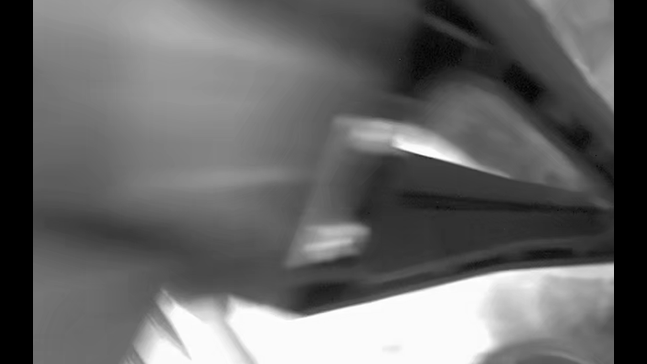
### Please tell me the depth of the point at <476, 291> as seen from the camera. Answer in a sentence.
Along the camera's viewing axis, the point at <476, 291> is 12.0 cm out.

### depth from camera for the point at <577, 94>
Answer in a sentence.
The z-distance from the camera to the point at <577, 94> is 5.8 cm.

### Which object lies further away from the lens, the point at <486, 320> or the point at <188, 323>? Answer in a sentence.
In this photo, of the point at <486, 320> and the point at <188, 323>, the more distant one is the point at <188, 323>.

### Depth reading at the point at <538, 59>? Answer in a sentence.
Relative to the camera, the point at <538, 59> sits at a depth of 5.4 cm.

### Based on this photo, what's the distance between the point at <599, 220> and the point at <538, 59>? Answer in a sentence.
As the crow flies, the point at <599, 220> to the point at <538, 59> is 4.6 cm.

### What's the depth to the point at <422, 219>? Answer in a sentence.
The point at <422, 219> sits 8.7 cm from the camera.

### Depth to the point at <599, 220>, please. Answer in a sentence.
The point at <599, 220> lies at roughly 8.2 cm from the camera.

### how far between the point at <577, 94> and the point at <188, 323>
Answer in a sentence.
The direct distance between the point at <577, 94> and the point at <188, 323> works out to 19.2 cm.

